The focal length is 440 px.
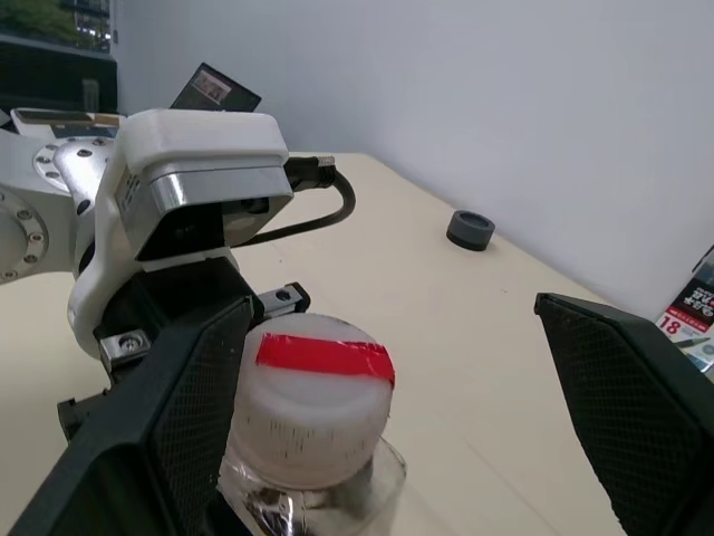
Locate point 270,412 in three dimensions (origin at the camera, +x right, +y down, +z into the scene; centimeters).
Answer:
(-1.9, 3.4, 10.4)

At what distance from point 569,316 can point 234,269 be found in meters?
0.12

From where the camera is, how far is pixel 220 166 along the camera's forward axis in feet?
0.40

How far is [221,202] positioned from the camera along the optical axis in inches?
4.74

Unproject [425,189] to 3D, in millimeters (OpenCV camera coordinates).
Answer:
(139, -150, 824)

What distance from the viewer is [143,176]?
115mm

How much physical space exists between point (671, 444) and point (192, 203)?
4.32 inches

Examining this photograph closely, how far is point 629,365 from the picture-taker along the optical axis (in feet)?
0.23

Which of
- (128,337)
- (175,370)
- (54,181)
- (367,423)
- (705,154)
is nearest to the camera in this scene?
(175,370)

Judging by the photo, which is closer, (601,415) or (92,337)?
(601,415)

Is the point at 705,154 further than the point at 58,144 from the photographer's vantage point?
Yes

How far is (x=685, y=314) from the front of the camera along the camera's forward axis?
487 mm

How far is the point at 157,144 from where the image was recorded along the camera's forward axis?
112mm

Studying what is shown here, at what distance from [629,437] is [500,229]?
689 millimetres

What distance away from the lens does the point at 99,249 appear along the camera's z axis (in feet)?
0.49

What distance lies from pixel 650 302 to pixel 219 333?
649 millimetres

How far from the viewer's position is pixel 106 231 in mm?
141

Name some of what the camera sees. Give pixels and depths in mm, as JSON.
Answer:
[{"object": "white ribbed cap", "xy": [315, 400], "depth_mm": 106}]
